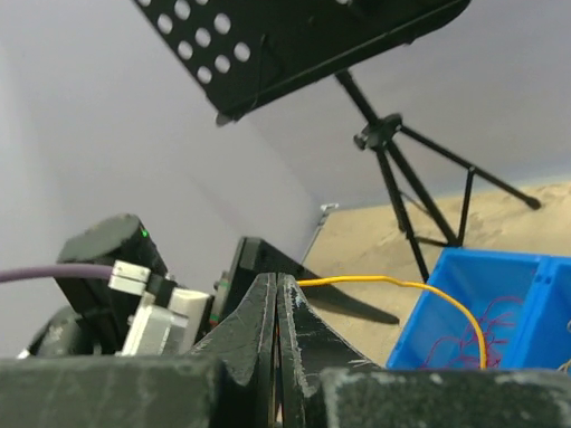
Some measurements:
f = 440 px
<question>How far is the spot at pixel [334, 214] away from the spot at pixel [344, 334] (centimeters)?</question>
<answer>about 37.6 centimeters</answer>
<question>what is distance of the spot at pixel [562, 22] to the camera
Use centimeters.</question>
<answer>about 61.7 centimeters</answer>
<question>Tell me: the spot at pixel [149, 208] or the spot at pixel [334, 214], which is nearer the camera?</question>
<answer>the spot at pixel [149, 208]</answer>
<question>Report the point-to-point distance between the spot at pixel [149, 208] and the spot at pixel [440, 352]. Use centimeters.</question>
<answer>about 59.8 centimeters</answer>
<question>Given 37 centimeters, is the spot at pixel [344, 334] nearer the camera than that?</question>
<answer>no</answer>
